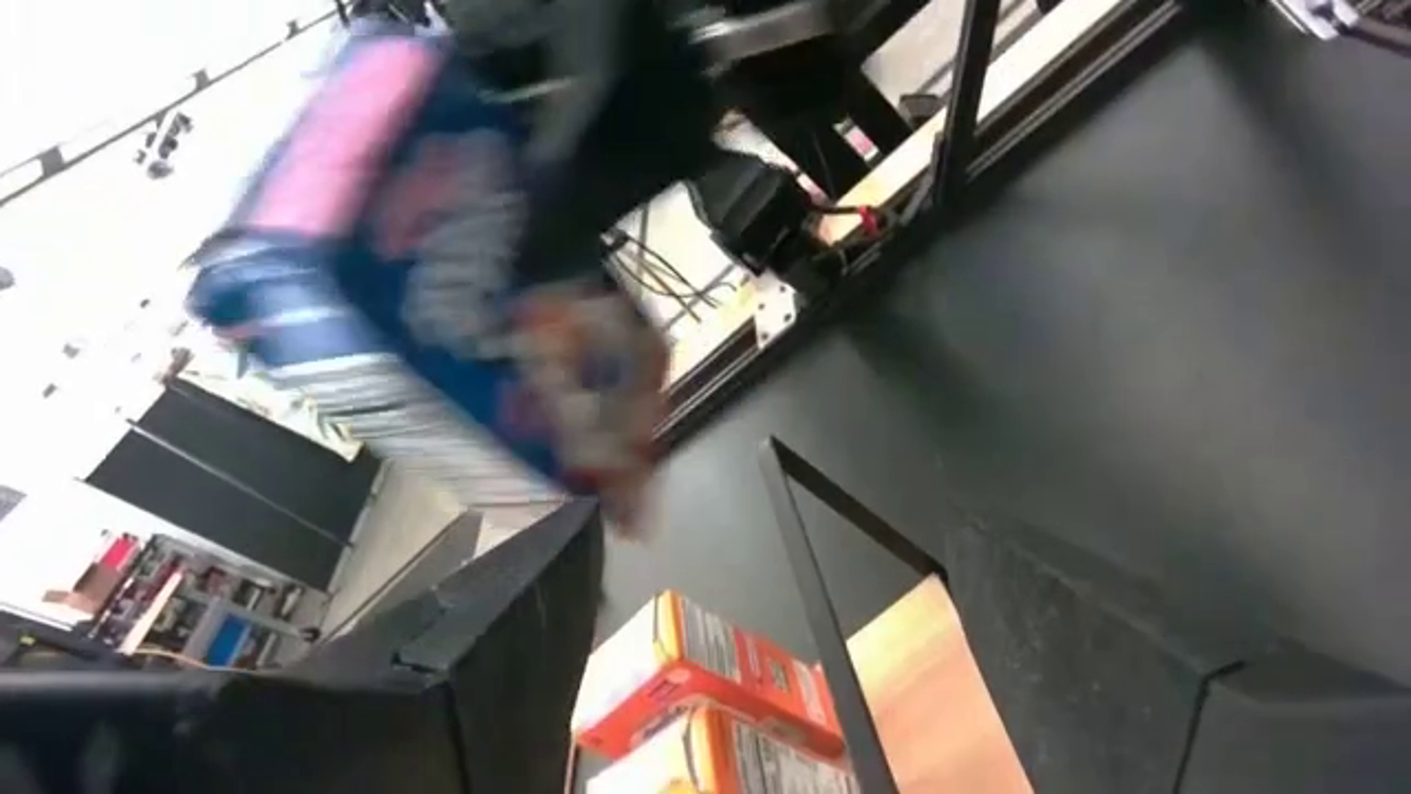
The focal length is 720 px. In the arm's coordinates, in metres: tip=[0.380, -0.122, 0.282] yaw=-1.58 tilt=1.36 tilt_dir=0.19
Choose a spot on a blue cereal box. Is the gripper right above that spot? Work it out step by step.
Blue cereal box: pixel (422, 290)
Where the gripper would land: below the picture
Gap right in the picture ≈ -0.046 m
Gap up in the picture ≈ 0.062 m
Picture right, in the arm's axes = (cos(yaw), sin(yaw)) = (cos(-1.58), sin(-1.58)) = (-0.009, -1.000)
Picture up, in the arm's axes = (-sin(yaw), cos(yaw)) = (1.000, -0.009)
Move = gap right · picture right + gap up · picture up = -0.046 · (-0.009, -1.000) + 0.062 · (1.000, -0.009) = (0.062, 0.045) m
Target = tip + move = (0.380, -0.122) + (0.062, 0.045) = (0.442, -0.077) m
Length of the move = √(0.062² + 0.045²) = 0.077 m
Lined up (within 0.02 m)? 0.077 ≥ 0.02, so no
